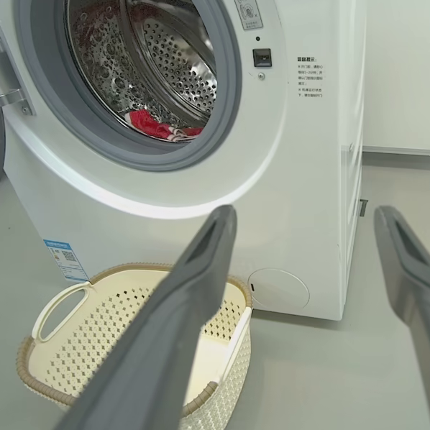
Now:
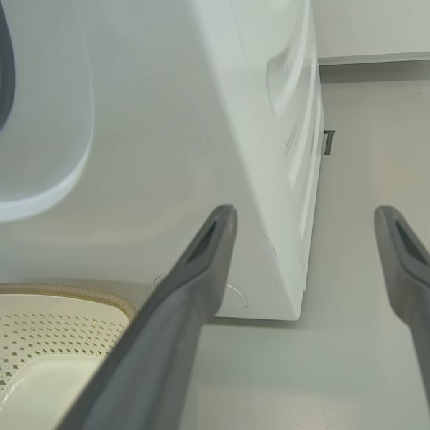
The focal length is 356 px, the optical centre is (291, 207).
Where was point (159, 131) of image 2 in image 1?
[298, 176]
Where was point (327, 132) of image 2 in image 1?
[362, 200]
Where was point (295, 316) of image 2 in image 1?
[339, 318]
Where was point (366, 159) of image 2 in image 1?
hidden
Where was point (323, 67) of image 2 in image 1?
[365, 153]
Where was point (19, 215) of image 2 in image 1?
[184, 217]
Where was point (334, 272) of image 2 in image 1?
[366, 297]
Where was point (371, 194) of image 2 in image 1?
hidden
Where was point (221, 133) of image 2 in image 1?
[332, 181]
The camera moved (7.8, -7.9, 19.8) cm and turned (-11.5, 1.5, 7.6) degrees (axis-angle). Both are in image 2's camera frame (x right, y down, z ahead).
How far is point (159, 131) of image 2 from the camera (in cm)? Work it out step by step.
In image 1: (298, 176)
Lens distortion: small
Corrected for the turn = (298, 176) rotated by (11.5, -1.5, -7.6) degrees = (280, 102)
Shift in x = 280 - 159 = 121 px
Pixels from centre = 280 - 291 = -11 px
Depth = (focal length * move right - pixels from centre * move ahead) / shift = (356 * 7.8 - (-11) * 19.8) / 121 = (2776.8 - (-217.8)) / 121 = 2994.6 / 121 = 24.7 cm
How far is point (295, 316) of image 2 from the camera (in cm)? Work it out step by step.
In image 1: (339, 318)
Lens distortion: small
Corrected for the turn = (339, 318) rotated by (11.5, -1.5, -7.6) degrees = (337, 237)
Shift in y = 237 - 316 = -79 px
Pixels from centre = 237 - 207 = 30 px
Depth = (focal length * move down - pixels from centre * move ahead) / shift = (356 * (-7.9) - 30 * 19.8) / (-79) = (-2812.4 - 594) / (-79) = -3406.4 / (-79) = 43.1 cm
